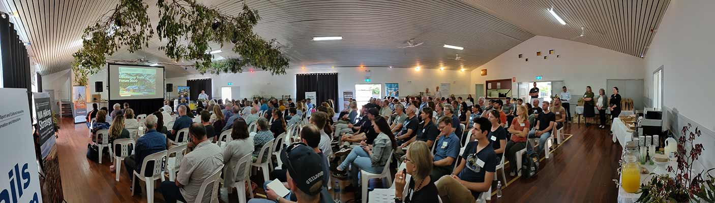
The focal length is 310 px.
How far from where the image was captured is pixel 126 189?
445 cm

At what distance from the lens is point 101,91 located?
571 inches

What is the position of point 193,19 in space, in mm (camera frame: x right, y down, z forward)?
(-2500, -1260, 4781)

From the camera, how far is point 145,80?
12.0m

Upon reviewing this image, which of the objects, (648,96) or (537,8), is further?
(648,96)

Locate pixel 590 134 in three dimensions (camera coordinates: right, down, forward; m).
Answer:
(6.60, 0.93, 8.89)

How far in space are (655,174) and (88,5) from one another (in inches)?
291

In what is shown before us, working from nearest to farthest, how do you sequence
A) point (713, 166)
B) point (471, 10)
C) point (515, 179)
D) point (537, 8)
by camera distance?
point (713, 166) → point (515, 179) → point (537, 8) → point (471, 10)

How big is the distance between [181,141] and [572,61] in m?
14.0

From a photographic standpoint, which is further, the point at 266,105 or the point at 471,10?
the point at 266,105

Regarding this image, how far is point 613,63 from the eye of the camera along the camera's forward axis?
11758mm

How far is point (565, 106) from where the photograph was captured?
38.4 ft

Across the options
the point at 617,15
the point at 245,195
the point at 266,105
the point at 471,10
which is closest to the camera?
the point at 245,195

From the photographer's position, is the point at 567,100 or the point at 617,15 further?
the point at 567,100

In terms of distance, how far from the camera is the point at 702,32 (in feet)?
8.70

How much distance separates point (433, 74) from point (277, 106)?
946cm

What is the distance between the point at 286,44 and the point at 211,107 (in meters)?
3.49

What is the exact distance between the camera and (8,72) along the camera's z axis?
2639mm

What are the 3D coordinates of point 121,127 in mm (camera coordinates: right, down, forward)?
(-3705, 412, 4930)

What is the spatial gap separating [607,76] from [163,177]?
14.5 metres

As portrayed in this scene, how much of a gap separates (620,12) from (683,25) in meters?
2.50

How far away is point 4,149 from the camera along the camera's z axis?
49.3 inches

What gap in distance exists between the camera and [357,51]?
1289 cm
